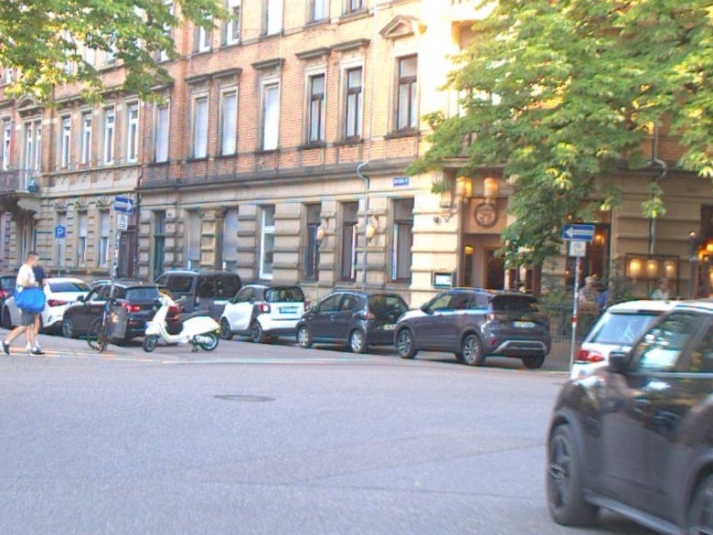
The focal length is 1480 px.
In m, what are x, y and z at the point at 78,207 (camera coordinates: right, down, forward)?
(-11.33, -2.34, 59.38)

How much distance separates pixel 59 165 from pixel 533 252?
103 ft

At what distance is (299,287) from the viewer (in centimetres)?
3974

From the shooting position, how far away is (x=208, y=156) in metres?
50.0

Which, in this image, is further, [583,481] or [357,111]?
[357,111]

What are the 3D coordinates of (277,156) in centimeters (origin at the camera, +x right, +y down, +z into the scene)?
(-246, -329, 4615)

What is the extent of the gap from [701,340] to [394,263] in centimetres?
3215

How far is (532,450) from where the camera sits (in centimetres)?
1425

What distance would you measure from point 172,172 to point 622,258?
19027mm

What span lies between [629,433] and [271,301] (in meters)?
30.6

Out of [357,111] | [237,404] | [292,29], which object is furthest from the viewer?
[292,29]

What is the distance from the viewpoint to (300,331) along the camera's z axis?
3804 centimetres

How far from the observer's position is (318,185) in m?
44.0

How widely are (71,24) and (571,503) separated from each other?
15715 mm

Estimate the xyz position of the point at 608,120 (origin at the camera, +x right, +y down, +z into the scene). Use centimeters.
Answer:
(443, -249, 2697)

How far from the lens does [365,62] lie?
42.2 meters

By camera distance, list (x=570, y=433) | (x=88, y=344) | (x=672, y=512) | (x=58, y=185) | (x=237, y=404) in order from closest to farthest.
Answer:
(x=672, y=512), (x=570, y=433), (x=237, y=404), (x=88, y=344), (x=58, y=185)

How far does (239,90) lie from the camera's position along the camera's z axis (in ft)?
159

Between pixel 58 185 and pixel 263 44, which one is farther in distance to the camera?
pixel 58 185

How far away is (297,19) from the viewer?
45522 millimetres

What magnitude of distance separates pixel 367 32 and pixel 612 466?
3349 cm

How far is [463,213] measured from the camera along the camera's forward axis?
38819 mm
